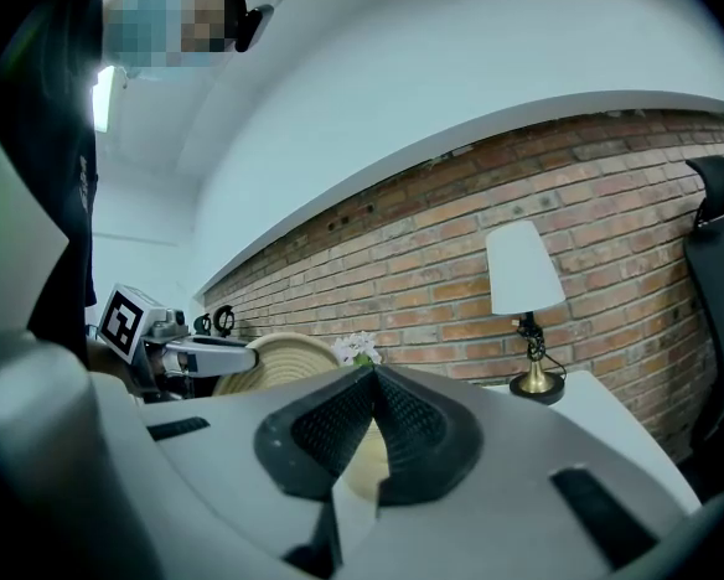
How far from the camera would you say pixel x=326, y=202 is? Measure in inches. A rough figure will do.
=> approximately 26 inches
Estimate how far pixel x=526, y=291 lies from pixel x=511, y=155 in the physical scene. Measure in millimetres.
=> approximately 430 millimetres
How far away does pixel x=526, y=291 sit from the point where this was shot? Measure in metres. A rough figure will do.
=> approximately 0.28 metres
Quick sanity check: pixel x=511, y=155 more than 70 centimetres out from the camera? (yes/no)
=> no
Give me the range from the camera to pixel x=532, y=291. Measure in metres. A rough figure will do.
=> approximately 0.27 metres
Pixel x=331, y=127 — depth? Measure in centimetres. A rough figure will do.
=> approximately 57 centimetres
